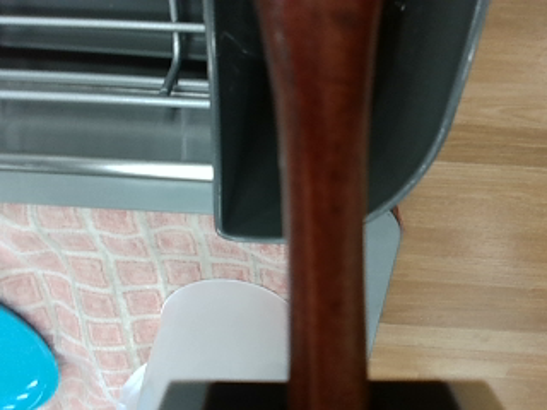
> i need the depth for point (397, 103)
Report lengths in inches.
5.8 in
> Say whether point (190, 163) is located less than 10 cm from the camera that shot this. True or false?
false
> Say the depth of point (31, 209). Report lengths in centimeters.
21.6 cm
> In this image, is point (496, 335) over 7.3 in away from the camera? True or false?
true
